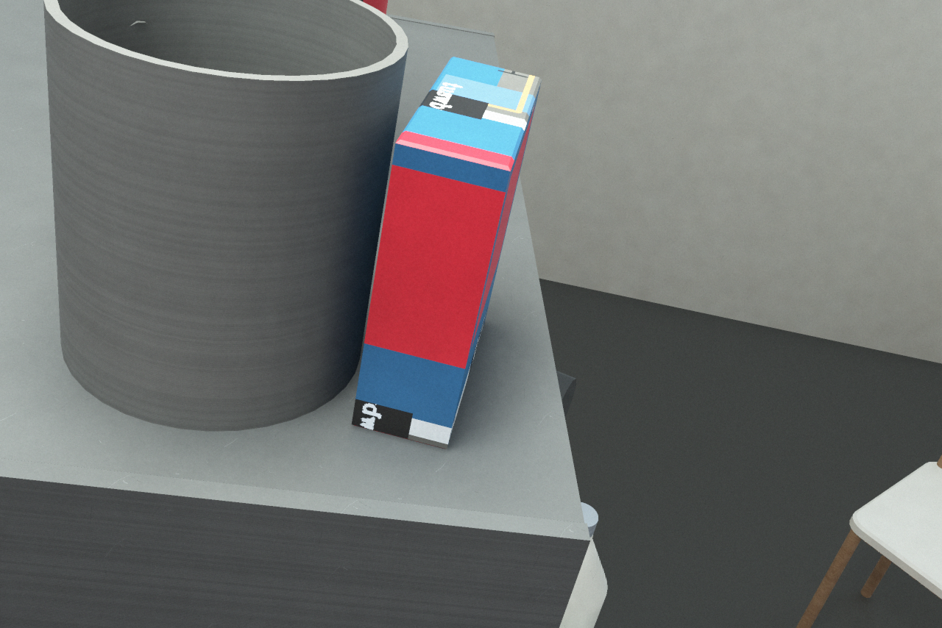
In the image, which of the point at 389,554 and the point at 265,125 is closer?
the point at 265,125

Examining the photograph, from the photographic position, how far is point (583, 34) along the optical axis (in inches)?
124.72

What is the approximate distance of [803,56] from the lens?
313.8 centimetres

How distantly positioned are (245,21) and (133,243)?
0.09 meters

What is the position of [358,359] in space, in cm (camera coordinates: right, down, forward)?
(-3.4, 1.4, 29.0)

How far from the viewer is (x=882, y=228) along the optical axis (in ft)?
11.24

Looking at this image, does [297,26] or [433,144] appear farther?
[297,26]

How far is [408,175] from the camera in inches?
8.93

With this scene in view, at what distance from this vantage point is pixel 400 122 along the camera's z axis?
46.3 centimetres

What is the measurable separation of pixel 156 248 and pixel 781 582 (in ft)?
8.46

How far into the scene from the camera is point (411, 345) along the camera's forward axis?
0.25m

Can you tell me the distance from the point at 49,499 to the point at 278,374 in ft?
0.21

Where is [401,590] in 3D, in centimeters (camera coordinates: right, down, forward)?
(-1.9, 7.4, 25.6)

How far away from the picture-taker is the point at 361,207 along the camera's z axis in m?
0.24

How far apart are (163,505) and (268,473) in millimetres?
27

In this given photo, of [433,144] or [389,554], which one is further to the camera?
[389,554]

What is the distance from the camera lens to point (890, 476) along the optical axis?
302.2cm
